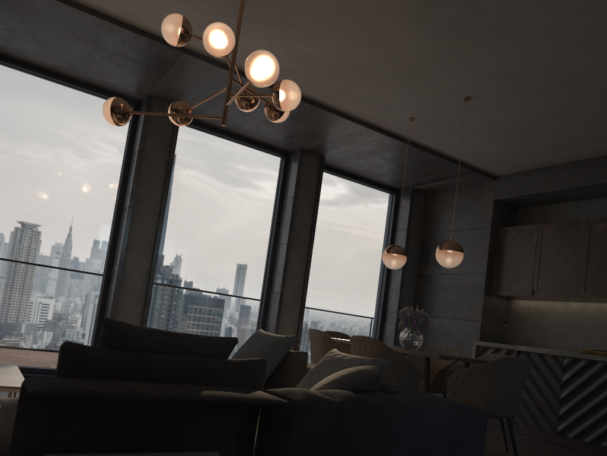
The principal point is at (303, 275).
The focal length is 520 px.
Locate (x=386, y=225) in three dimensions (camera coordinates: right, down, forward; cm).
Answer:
(120, -74, 762)

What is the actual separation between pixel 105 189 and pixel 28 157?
0.77m

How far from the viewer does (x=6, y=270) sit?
5026mm

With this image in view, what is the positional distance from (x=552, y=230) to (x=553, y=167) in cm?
73

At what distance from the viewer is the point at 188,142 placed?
6.01 metres

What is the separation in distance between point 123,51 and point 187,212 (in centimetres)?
189

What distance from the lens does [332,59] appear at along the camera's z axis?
4.33 meters

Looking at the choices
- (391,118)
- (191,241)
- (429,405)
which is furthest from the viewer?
(191,241)

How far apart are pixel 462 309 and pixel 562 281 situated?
130 cm

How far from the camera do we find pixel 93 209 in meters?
5.45

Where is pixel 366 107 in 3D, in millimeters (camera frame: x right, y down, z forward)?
(622, -1662, 5160)

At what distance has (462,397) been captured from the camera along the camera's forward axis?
12.6 ft

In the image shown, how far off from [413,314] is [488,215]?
265 centimetres

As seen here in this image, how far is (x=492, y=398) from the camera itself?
3.72 metres

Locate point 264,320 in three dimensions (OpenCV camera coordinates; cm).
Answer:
(-48, 55, 648)

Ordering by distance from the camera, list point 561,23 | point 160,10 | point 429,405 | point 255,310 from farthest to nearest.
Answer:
point 255,310, point 160,10, point 561,23, point 429,405

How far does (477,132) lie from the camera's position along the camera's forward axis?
5391 mm

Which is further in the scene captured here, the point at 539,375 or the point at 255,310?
the point at 255,310

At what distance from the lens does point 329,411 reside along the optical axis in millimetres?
1993

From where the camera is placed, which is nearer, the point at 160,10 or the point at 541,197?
the point at 160,10

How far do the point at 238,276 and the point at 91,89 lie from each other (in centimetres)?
256

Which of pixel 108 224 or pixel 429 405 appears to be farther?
pixel 108 224

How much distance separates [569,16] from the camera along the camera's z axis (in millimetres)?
3393
